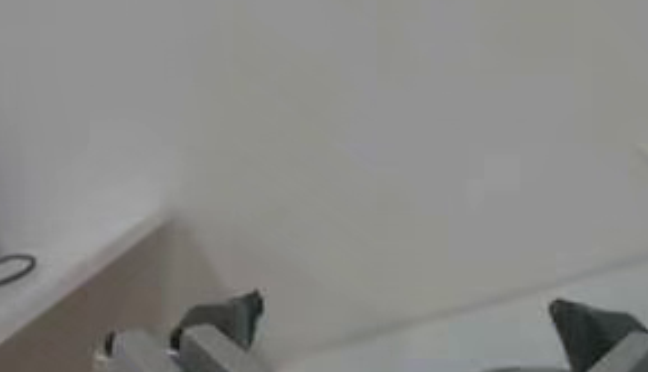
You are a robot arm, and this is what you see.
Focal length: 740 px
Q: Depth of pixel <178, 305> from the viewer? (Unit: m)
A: 0.866
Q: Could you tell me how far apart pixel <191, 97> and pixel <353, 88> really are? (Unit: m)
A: 0.177
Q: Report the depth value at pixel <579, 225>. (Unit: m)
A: 0.740
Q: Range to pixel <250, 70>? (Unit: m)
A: 0.776
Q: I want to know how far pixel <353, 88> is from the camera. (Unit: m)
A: 0.756
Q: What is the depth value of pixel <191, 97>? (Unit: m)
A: 0.798
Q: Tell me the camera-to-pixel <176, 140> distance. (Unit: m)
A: 0.815
